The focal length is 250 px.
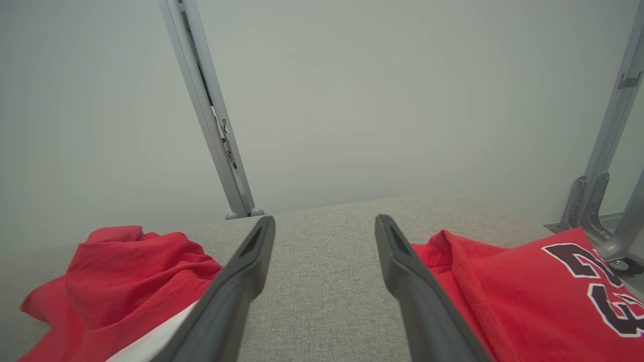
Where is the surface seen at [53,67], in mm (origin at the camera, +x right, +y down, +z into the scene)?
(-648, -311, 572)

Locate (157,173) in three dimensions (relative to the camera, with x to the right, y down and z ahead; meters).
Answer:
(-0.453, -0.063, 0.689)

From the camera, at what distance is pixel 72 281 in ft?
0.603

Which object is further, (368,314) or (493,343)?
(368,314)

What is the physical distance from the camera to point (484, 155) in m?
0.668

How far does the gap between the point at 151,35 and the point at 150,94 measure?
0.129 m

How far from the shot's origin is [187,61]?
578mm

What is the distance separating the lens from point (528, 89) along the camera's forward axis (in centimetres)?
59.0

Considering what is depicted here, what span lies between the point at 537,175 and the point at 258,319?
830 millimetres

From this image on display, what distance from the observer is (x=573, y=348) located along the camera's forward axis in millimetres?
149

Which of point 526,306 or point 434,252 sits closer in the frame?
point 526,306

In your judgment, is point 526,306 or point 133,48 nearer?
point 526,306

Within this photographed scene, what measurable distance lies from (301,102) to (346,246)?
431 mm

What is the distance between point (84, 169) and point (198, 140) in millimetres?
352

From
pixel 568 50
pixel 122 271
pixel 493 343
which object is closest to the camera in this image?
pixel 493 343

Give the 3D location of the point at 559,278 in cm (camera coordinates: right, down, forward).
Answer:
(19.7, 6.8, 19.5)

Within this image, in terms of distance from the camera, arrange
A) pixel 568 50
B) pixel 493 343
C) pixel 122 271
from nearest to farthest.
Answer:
pixel 493 343 → pixel 122 271 → pixel 568 50

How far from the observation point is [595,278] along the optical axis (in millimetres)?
195

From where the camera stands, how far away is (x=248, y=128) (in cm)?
65.0

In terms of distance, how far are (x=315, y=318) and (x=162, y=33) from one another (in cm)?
67.6

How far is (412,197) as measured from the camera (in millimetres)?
437

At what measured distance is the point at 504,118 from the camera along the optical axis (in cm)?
62.3

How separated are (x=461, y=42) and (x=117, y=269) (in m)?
0.729
